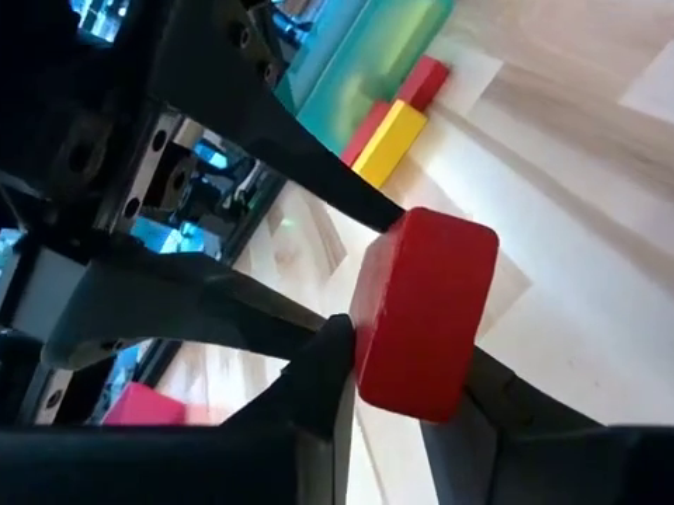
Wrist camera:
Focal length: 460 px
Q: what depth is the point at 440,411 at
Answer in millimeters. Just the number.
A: 73
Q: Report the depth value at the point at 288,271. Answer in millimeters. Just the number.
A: 452
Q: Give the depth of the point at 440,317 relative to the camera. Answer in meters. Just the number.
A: 0.073
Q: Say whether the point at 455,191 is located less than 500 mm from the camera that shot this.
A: yes
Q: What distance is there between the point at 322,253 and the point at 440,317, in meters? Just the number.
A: 0.336
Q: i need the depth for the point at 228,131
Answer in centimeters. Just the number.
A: 11.8
